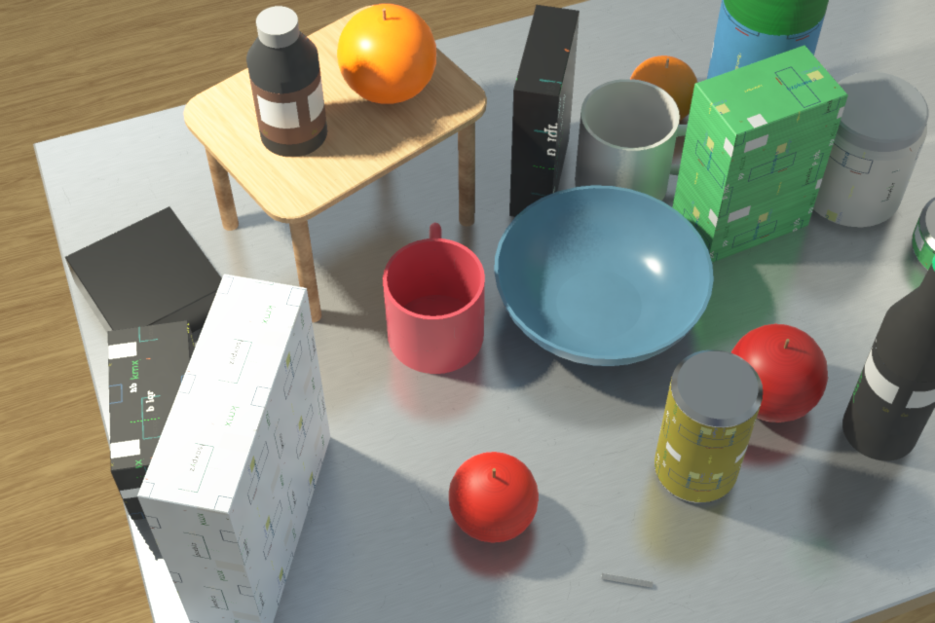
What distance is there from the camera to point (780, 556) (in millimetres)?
1056

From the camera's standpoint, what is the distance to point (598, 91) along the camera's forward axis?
1223mm

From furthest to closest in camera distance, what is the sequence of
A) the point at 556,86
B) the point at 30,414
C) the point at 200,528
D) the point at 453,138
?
the point at 30,414 > the point at 453,138 > the point at 556,86 > the point at 200,528

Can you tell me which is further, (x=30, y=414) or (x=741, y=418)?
(x=30, y=414)

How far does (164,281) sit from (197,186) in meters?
0.143

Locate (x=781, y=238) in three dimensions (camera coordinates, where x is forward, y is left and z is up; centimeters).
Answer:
(123.6, -27.8, 6.5)

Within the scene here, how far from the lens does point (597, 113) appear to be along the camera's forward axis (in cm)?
124.7

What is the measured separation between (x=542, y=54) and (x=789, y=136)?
8.28 inches

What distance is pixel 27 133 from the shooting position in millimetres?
2313

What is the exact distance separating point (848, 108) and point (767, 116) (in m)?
0.115

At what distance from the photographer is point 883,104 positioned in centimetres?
117.5

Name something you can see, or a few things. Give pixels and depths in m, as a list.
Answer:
- box (758, 150): 1.114 m
- jar (873, 150): 1.161 m

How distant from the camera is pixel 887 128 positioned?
3.800 feet

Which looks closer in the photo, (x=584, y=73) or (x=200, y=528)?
(x=200, y=528)

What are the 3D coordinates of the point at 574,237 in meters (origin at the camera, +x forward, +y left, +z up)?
(1.216, -0.093, 0.065)

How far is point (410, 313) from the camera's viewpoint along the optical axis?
1093 mm

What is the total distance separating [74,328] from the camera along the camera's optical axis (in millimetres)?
2083

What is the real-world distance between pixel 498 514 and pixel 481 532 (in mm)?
21
